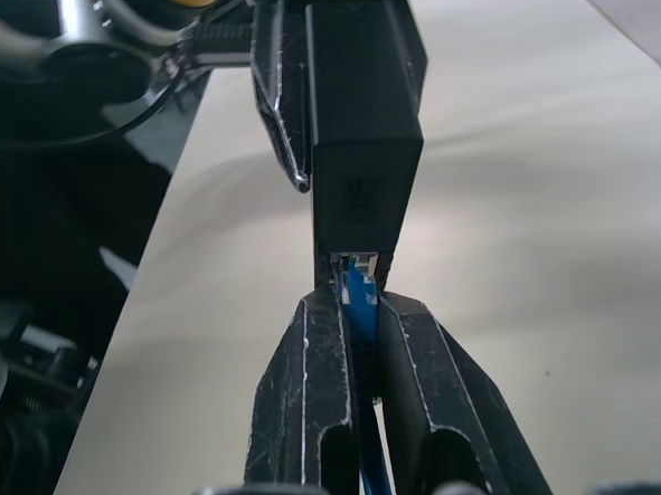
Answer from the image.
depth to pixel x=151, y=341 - 26.7 cm.
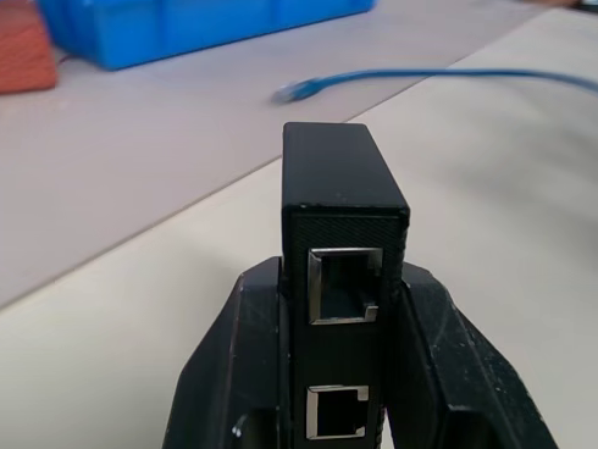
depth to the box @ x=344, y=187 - 7.6 cm.
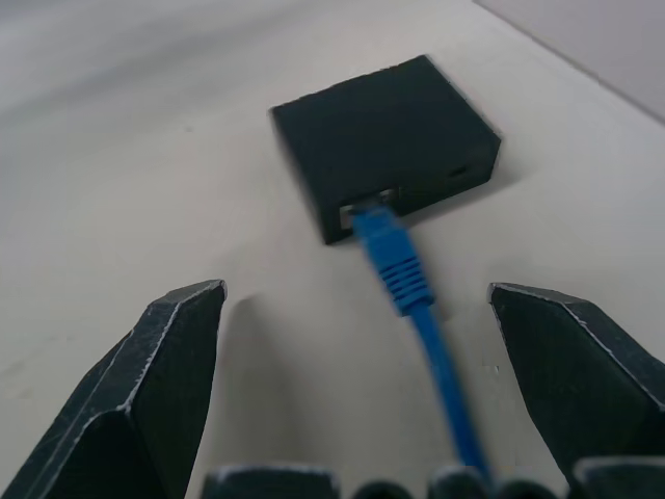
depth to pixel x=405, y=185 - 11.0 cm.
